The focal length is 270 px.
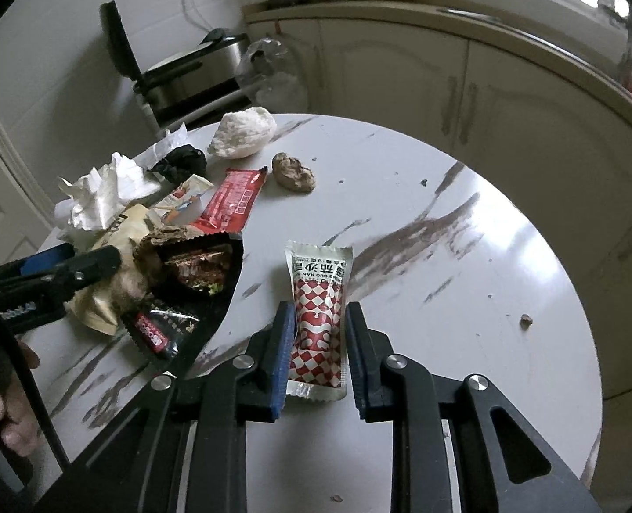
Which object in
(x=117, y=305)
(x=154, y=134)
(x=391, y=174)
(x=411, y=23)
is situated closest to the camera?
(x=117, y=305)

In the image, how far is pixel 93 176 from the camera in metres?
0.156

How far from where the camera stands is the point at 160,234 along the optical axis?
0.448 ft

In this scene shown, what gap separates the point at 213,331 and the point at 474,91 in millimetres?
532

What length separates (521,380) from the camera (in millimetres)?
95

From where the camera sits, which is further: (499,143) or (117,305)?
(499,143)

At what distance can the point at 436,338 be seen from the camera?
0.388 ft

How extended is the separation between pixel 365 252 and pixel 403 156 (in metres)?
0.098

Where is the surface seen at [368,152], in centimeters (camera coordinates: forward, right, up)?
(20.3, 4.2, 8.3)

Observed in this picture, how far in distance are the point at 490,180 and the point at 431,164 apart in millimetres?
396

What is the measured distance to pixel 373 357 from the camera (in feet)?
0.269

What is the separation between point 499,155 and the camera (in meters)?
0.407

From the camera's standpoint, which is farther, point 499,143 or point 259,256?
point 499,143

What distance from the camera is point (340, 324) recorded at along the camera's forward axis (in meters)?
0.123

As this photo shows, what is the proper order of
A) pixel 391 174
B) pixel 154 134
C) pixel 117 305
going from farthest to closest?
pixel 154 134 > pixel 391 174 > pixel 117 305

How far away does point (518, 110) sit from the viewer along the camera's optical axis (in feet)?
1.028

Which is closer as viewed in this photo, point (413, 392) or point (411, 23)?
point (413, 392)

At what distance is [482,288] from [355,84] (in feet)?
2.134

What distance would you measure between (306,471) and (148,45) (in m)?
1.092

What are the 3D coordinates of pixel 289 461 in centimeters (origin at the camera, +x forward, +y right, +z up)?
(9.5, -1.1, -9.2)

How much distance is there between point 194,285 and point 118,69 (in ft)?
2.541

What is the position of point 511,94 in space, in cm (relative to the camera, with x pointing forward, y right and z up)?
(30.4, 33.2, 26.7)

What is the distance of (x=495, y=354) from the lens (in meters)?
0.107
